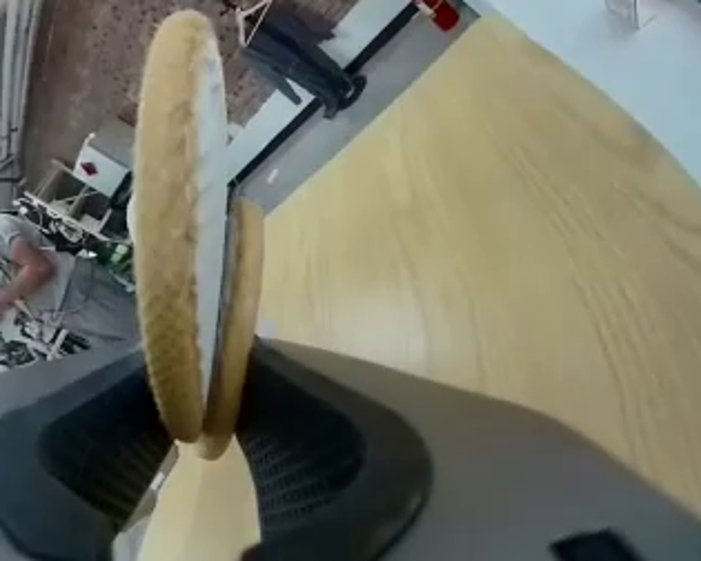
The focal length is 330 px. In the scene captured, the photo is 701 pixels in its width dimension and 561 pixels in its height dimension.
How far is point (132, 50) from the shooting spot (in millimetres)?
1898

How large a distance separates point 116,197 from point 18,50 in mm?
1848

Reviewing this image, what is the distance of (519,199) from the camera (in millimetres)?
269

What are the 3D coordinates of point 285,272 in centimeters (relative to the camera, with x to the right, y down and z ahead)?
(-8.7, -0.9, 47.5)

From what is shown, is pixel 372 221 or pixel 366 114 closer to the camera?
pixel 372 221

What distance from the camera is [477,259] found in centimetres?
28.0

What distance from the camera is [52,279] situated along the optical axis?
1108 millimetres

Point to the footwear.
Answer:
(185, 190)

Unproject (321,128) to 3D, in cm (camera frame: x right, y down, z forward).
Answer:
(-16.2, -111.5, 238.1)

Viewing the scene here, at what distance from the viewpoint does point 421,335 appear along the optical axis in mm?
290

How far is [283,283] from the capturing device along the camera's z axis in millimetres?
464

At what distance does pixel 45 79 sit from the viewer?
193.6 centimetres

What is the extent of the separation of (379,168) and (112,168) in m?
2.918

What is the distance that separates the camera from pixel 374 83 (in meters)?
2.054

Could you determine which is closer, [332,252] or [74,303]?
[332,252]

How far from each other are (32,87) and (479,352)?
4.125 meters

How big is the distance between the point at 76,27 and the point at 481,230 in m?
3.295

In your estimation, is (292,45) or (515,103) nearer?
(515,103)
